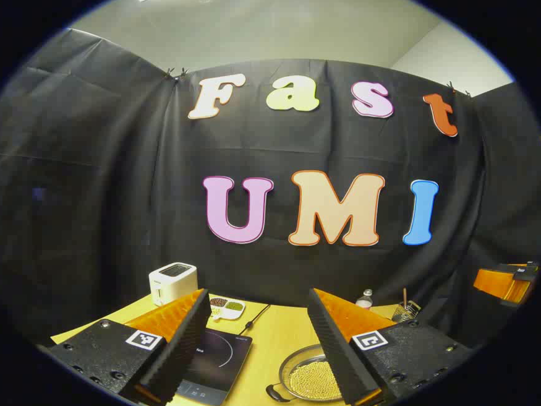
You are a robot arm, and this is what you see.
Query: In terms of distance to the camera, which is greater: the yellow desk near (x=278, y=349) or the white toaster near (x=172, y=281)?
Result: the white toaster
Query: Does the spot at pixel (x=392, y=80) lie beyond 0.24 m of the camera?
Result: yep
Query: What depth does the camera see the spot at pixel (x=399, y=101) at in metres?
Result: 0.597 m
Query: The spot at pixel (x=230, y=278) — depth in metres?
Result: 0.786 m
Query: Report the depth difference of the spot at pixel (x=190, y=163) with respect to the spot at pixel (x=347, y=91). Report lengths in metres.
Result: 0.156 m
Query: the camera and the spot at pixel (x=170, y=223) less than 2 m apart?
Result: yep
